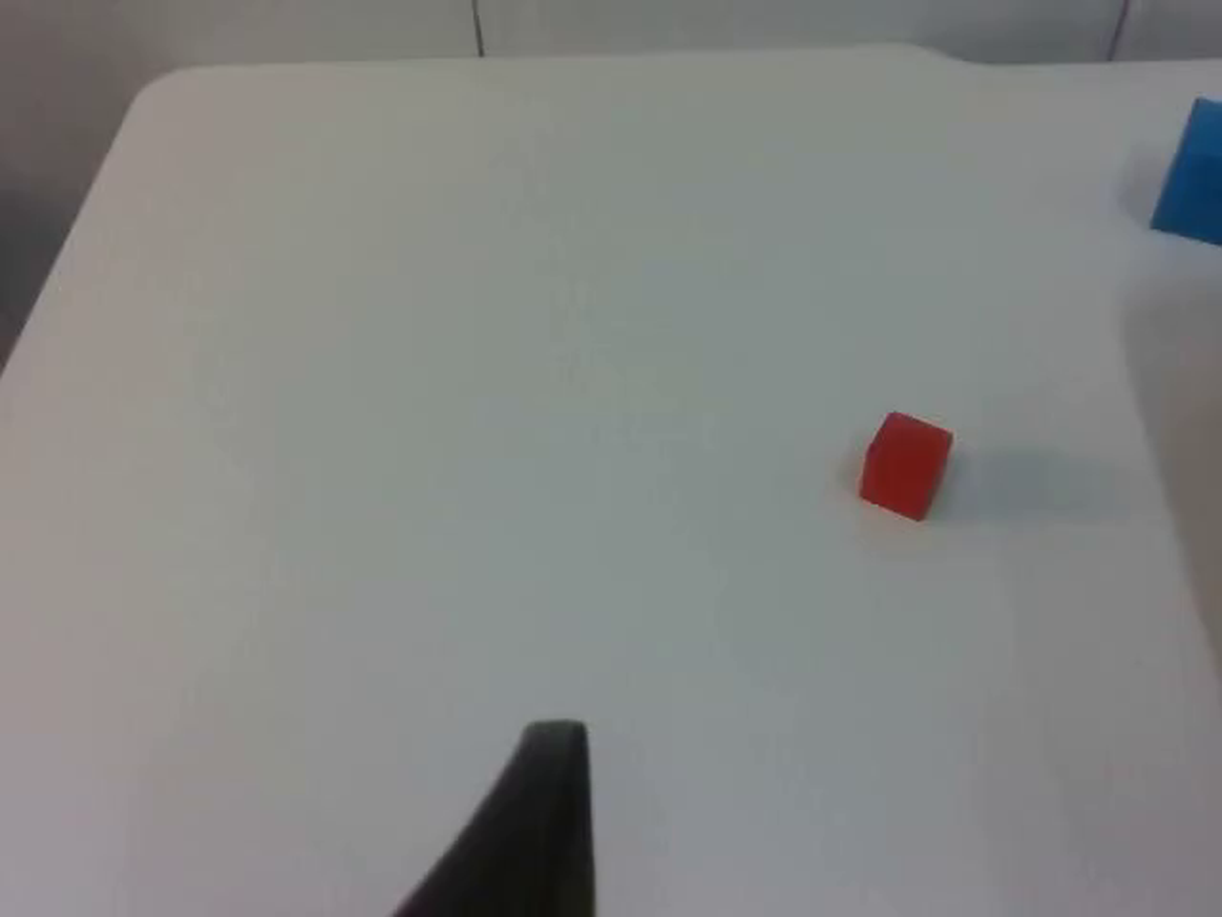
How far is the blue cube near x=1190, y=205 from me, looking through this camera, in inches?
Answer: Estimated at 23.4 in.
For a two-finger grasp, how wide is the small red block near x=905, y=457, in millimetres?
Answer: 31 mm wide.
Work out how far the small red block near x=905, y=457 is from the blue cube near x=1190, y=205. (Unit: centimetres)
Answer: It's about 24.2 cm.
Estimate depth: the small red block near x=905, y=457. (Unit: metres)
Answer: Depth: 0.481 m.
